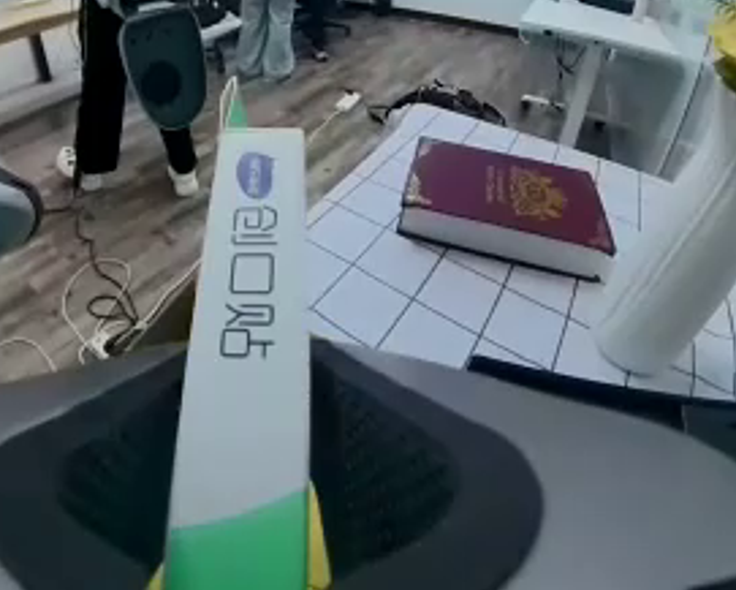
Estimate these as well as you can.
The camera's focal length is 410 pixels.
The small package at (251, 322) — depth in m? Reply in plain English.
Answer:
Relative to the camera, the small package at (251, 322) sits at a depth of 0.09m.
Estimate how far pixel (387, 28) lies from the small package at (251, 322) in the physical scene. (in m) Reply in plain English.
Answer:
Straight-line distance, the small package at (251, 322) to pixel (387, 28): 4.26m.
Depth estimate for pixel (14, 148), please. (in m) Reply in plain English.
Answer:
The z-distance from the camera to pixel (14, 148) is 1.69m.
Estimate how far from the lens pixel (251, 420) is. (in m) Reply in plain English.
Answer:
From the lens, pixel (251, 420) is about 0.08m away.
